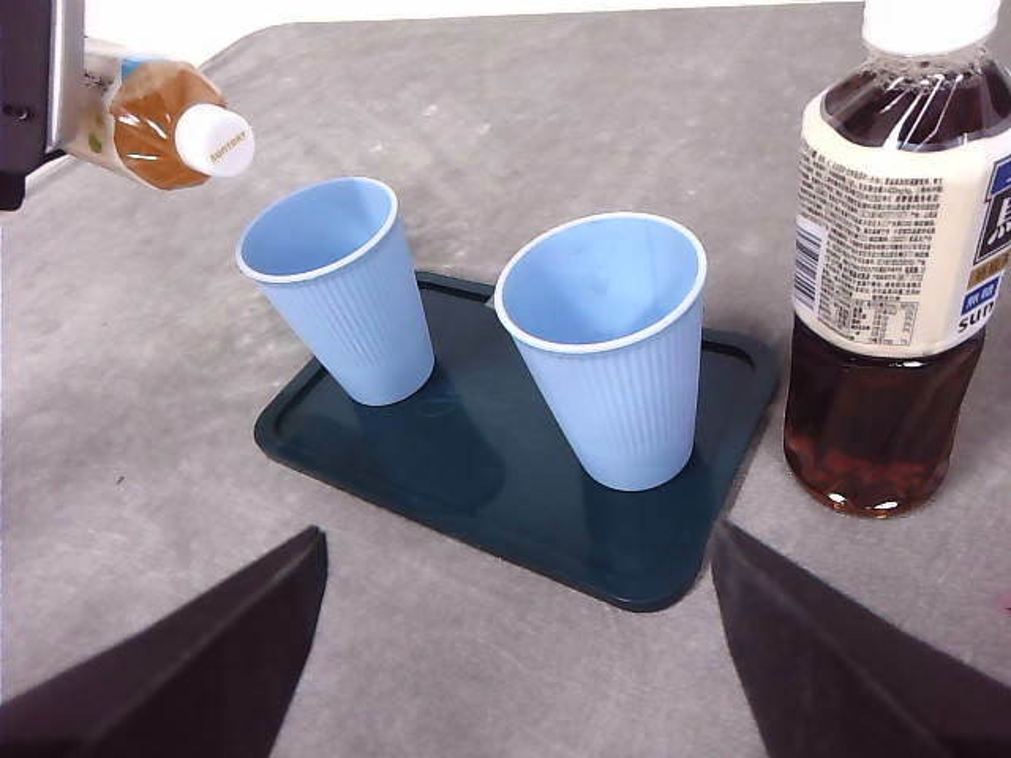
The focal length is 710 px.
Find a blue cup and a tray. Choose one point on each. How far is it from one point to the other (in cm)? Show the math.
Blue cup: at (327, 237), depth ≈ 38.5 cm
Tray: at (468, 458), depth ≈ 36.6 cm
Offset in the image plane ≈ 14.1 cm
Depth offset = 38.5 - 36.6 = 1.9 cm
Total distance = √(offset in the image plane² + depth offset²) = √(14.1² + 1.9²) = 14.2 cm
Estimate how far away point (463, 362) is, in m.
0.415
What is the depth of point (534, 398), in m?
0.383
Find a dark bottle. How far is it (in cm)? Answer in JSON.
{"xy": [904, 221], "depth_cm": 19.6}
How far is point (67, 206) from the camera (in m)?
0.704
